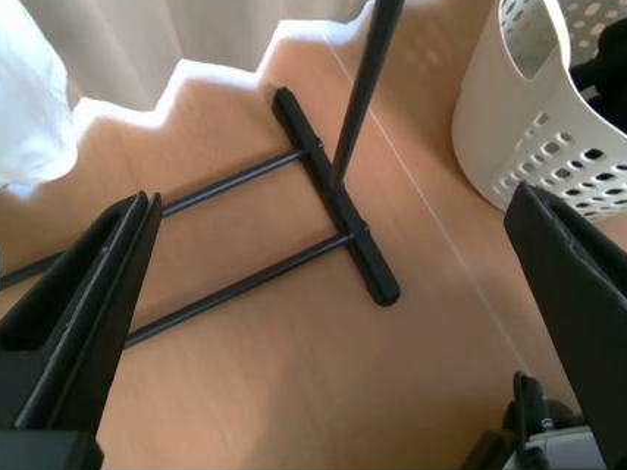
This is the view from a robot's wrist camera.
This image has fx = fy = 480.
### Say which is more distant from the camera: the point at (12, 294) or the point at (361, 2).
the point at (361, 2)

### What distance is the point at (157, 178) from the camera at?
around 0.790m

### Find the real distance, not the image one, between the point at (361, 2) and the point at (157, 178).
around 0.470m

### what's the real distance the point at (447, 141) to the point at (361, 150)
around 0.153m

